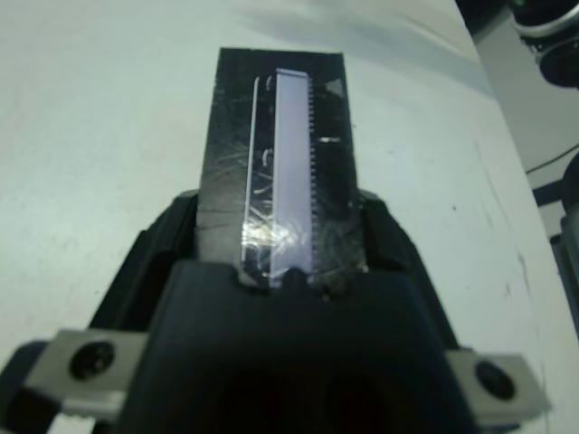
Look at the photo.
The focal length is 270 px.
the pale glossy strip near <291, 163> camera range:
10.0 cm
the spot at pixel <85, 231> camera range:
13.1 cm
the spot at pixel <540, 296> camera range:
19.4 cm
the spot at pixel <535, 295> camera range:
19.4 cm
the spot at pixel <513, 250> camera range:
20.6 cm
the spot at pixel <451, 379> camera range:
4.7 cm
